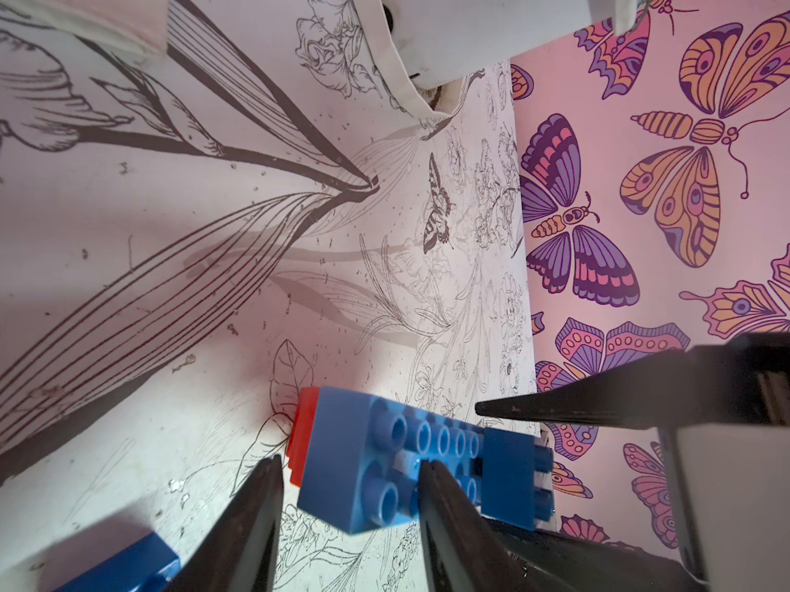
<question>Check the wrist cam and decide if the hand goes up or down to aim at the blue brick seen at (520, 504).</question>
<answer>Shift down, then it points at the blue brick seen at (520, 504).</answer>
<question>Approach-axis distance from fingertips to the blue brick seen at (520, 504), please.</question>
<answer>0.017 m.</answer>
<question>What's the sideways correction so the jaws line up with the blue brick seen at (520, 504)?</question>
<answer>Close to 0.065 m to the right.</answer>
